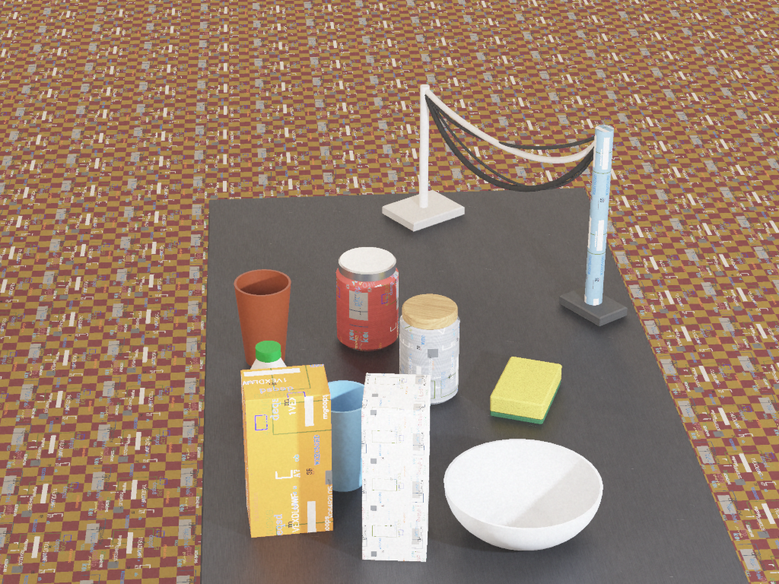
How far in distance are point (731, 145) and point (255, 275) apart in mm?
2570

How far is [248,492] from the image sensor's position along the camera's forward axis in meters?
1.97

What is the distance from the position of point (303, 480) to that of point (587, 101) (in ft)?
10.10

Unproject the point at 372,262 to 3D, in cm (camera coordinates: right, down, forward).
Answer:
(-2.2, -3.8, 230.0)

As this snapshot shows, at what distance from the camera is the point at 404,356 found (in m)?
2.20

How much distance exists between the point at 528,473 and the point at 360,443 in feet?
0.65

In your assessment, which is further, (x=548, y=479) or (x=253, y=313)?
(x=253, y=313)

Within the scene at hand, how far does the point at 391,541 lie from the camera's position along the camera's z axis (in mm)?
1922

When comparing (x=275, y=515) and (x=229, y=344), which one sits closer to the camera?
(x=275, y=515)

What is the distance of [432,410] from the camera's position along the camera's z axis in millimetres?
2206

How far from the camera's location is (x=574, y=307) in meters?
2.42

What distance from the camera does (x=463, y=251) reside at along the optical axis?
2589 mm

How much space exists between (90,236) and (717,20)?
226.8 centimetres

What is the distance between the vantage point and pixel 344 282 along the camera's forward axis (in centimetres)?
229.3

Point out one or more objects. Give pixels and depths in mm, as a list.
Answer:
- jar (430,343): 2168 mm
- box (395,466): 1875 mm

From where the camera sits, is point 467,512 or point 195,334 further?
point 195,334

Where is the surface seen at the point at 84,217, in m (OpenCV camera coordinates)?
(-0.728, -0.177, 4.218)

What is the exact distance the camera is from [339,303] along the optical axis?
2318 mm
